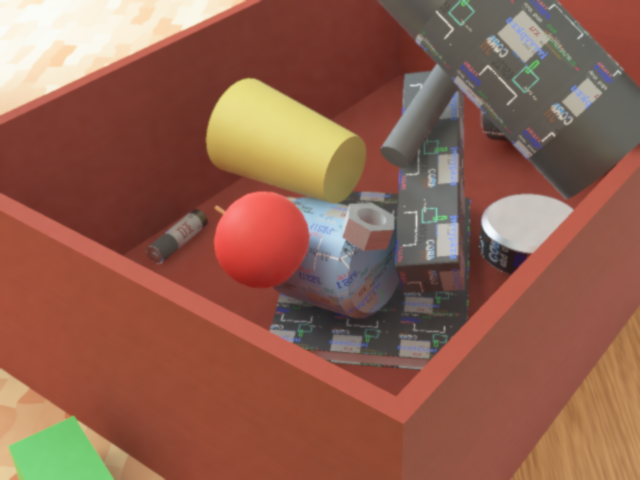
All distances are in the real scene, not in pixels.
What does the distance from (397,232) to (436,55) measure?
0.422 ft

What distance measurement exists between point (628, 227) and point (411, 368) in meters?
0.184

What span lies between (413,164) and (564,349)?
0.620 ft

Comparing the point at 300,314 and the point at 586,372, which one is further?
the point at 300,314

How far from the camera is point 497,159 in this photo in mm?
910

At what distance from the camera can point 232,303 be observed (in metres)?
0.738

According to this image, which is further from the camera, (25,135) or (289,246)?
(25,135)

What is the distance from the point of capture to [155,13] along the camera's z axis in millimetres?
1258

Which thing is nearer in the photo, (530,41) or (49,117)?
(530,41)

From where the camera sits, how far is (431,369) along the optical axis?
0.433 meters

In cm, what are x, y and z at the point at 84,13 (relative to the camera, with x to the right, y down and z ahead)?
(-32.9, -31.6, 126.6)

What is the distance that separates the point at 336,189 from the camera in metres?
0.680

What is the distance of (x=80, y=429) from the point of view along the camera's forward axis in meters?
0.581

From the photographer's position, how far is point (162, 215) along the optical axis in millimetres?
819

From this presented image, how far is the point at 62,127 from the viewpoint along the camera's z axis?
0.692 m

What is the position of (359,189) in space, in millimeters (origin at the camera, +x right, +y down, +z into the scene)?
(38, -49, 872)

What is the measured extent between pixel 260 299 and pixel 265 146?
135 millimetres
